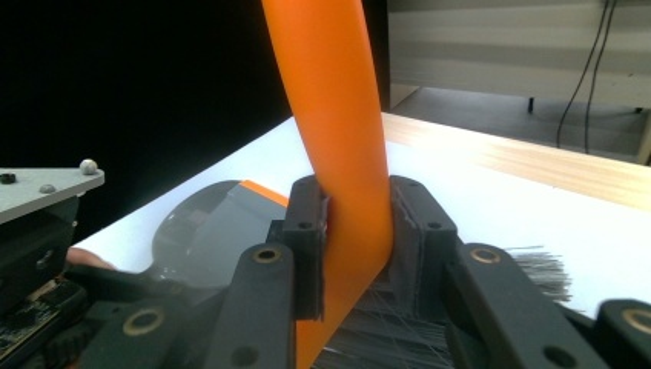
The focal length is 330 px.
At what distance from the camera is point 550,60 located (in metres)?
1.158

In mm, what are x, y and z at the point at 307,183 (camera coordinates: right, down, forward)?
(-5, 0, 100)

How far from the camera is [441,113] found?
6.034 feet

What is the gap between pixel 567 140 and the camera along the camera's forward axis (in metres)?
1.396

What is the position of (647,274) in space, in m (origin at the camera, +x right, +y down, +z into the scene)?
(0.229, 0.064, 0.236)

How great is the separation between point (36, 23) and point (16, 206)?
2.113 feet

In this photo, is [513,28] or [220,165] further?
[513,28]

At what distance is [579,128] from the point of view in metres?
1.435

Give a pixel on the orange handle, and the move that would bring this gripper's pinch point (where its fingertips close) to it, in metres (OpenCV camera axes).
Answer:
(338,154), offset (-0.005, -0.014, -0.026)

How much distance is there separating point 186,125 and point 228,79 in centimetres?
16.9

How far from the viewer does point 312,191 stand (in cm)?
9.4

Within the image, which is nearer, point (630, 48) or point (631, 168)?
point (631, 168)

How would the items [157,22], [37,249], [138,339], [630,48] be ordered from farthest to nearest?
[630,48], [157,22], [37,249], [138,339]

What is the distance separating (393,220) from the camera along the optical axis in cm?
9.7

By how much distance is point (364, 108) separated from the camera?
0.086 m

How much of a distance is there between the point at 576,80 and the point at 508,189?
111.1cm

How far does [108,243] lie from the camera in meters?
0.397

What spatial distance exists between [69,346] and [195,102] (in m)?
0.754
